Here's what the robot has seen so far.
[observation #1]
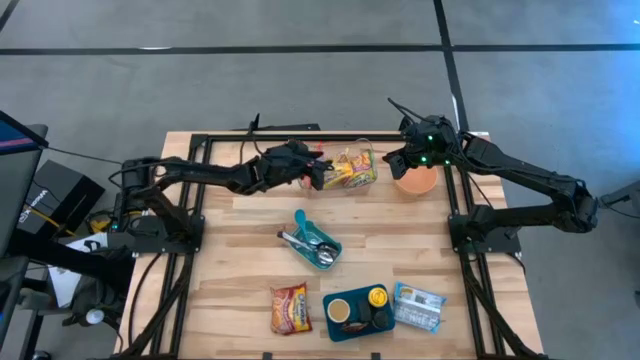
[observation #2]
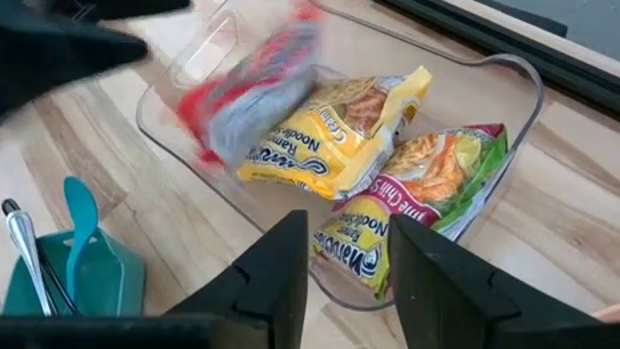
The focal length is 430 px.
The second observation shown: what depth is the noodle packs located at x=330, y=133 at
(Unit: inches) 11.6 inches.
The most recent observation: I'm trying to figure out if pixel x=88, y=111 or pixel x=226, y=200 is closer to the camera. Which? Pixel x=226, y=200.
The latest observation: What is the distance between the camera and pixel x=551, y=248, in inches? 11.5 inches.
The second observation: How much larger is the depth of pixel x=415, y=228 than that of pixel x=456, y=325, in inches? 1.0 inches.
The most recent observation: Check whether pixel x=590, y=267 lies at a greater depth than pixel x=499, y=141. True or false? True.
